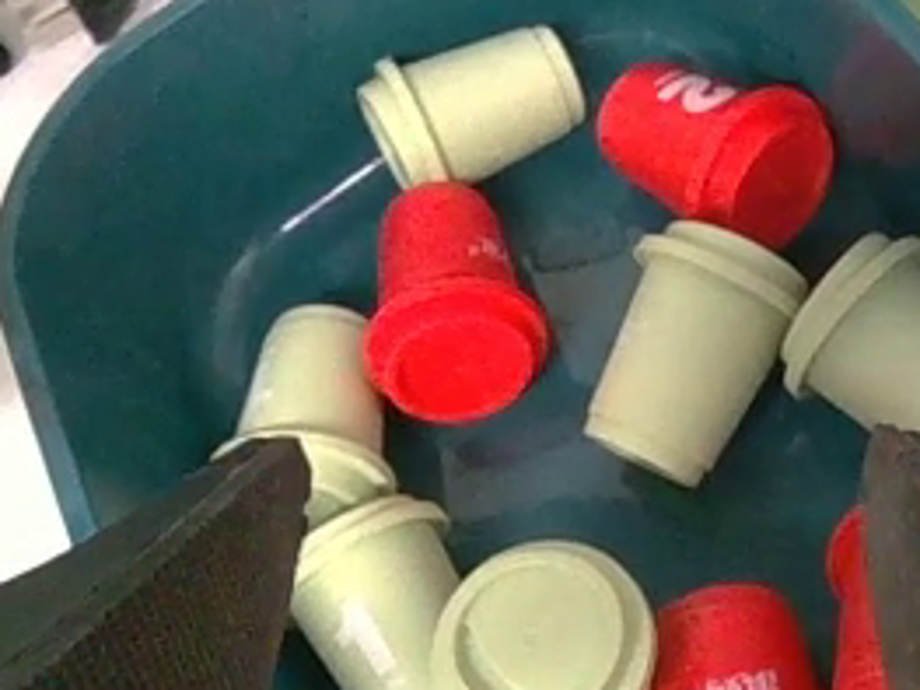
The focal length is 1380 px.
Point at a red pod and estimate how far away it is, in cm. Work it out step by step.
Position in the image: (460, 337)
Endpoints: (445, 423), (478, 194)
Size in pixels = √((478 - 445)² + (423 - 194)²) = 231 px
Physical size ≈ 4.8 cm
Depth = focal length × physical size / size in pixels = 1380 × 4.8 / 231 = 28.7 cm
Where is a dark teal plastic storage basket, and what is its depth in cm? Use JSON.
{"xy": [204, 187], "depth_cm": 30.8}
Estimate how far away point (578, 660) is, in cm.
22.3
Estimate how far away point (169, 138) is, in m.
0.30
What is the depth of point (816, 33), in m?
0.26
